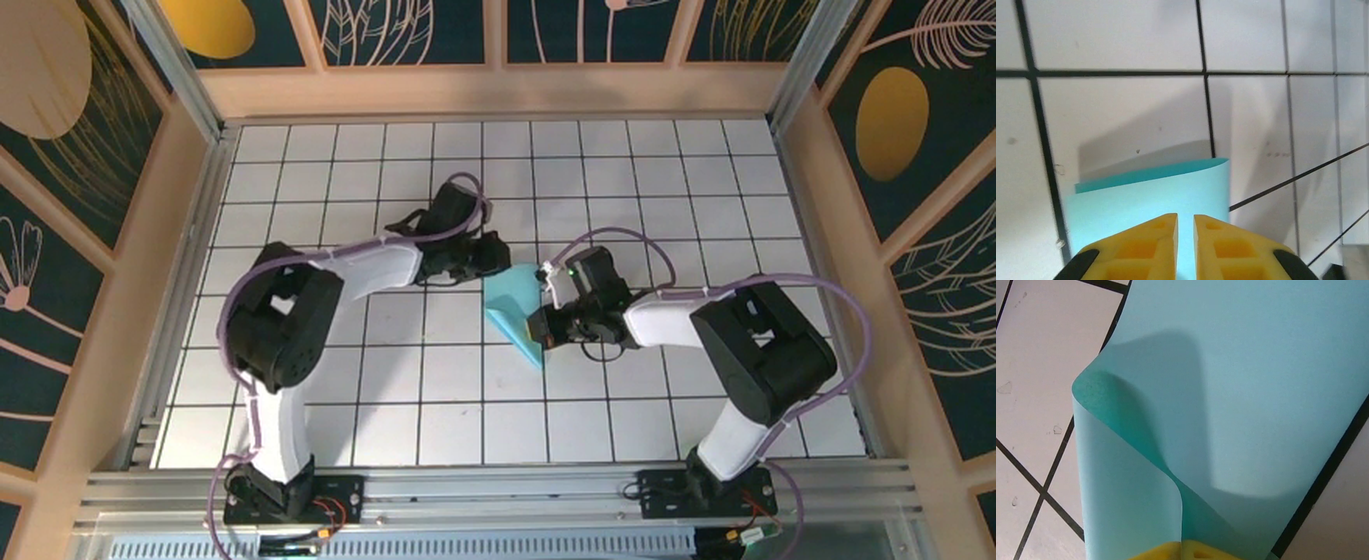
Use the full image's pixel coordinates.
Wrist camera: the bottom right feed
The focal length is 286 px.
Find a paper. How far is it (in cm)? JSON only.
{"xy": [1269, 383], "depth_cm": 8.6}
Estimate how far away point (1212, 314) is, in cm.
9.8
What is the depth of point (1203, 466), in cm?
9.4
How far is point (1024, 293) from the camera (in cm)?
16.3
